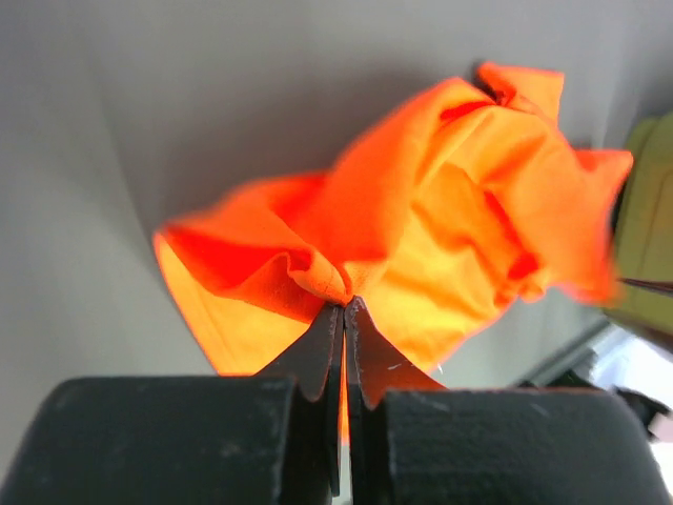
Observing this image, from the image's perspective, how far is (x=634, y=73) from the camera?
545mm

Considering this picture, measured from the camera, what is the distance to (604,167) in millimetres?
501

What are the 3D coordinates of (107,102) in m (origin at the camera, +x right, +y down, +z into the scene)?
(-0.132, -0.085, 0.228)

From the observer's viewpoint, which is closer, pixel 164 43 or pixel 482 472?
pixel 482 472

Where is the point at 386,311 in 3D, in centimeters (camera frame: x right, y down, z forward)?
(4.4, 5.8, 40.9)

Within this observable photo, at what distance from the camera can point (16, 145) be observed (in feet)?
0.695

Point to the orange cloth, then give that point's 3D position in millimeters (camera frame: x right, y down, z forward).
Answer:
(442, 210), at (99, -42, 407)

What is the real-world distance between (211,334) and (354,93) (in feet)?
0.700

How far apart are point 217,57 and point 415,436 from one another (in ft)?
0.895

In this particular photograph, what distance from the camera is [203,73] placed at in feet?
0.824

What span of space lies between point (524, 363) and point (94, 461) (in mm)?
685

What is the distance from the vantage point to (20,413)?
25.4 cm

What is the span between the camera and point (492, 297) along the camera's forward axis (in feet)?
1.581

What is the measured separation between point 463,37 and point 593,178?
9.76 inches

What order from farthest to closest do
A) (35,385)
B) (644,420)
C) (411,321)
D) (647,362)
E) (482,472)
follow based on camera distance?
(647,362), (644,420), (411,321), (35,385), (482,472)

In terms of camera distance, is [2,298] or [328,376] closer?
[328,376]

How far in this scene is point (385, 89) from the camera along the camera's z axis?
330 millimetres

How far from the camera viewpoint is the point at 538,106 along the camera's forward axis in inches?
16.54
